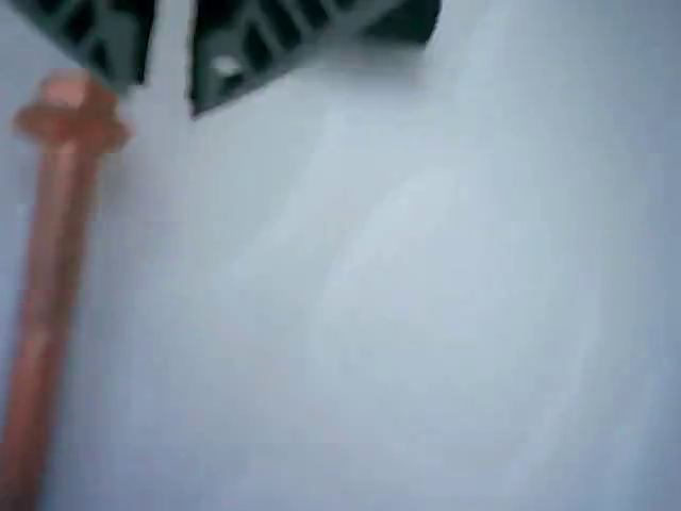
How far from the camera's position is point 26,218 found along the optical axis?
22.4 centimetres

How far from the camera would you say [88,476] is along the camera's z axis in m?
0.249

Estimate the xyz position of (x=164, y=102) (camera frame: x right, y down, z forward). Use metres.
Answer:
(-0.080, -0.066, 0.206)

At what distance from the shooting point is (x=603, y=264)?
214mm

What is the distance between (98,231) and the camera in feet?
0.733

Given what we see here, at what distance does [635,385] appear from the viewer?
23.0 centimetres

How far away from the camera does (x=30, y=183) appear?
0.219 m

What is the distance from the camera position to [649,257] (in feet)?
0.697

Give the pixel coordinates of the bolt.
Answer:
(48, 287)

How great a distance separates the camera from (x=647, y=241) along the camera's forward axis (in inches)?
8.29

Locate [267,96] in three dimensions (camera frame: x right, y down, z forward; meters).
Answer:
(-0.036, -0.067, 0.203)
